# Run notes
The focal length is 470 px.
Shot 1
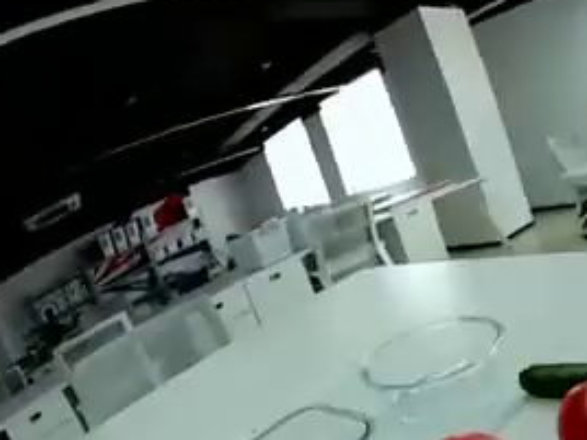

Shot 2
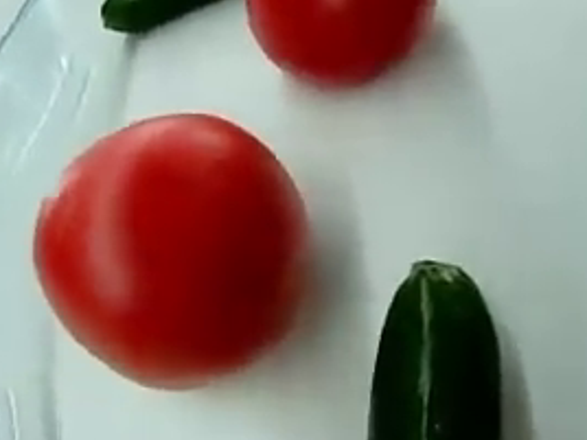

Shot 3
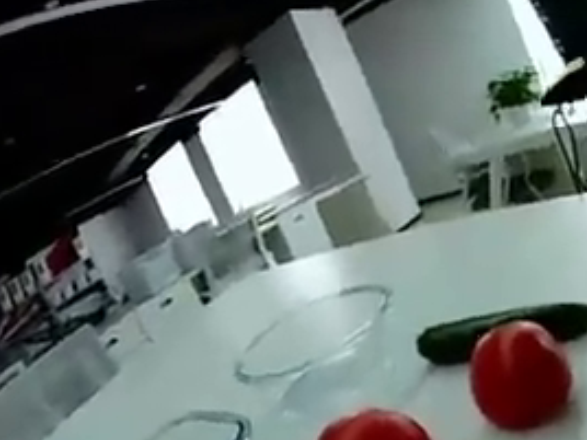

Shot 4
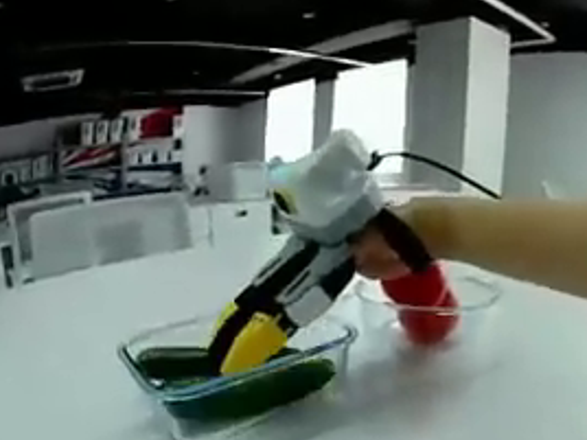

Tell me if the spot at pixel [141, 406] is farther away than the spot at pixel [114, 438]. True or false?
true

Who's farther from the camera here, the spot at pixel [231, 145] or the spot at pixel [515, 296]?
spot at pixel [231, 145]

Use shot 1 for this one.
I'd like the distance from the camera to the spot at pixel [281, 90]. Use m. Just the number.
5.88

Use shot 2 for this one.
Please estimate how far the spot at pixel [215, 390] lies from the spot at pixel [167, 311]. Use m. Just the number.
0.05

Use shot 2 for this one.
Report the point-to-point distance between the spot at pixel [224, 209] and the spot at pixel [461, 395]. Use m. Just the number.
0.07

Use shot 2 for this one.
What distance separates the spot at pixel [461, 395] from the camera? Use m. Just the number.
0.09

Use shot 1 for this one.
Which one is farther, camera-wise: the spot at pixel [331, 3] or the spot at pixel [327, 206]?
spot at pixel [331, 3]

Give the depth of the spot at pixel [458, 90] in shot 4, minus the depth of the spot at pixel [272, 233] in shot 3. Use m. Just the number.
0.89

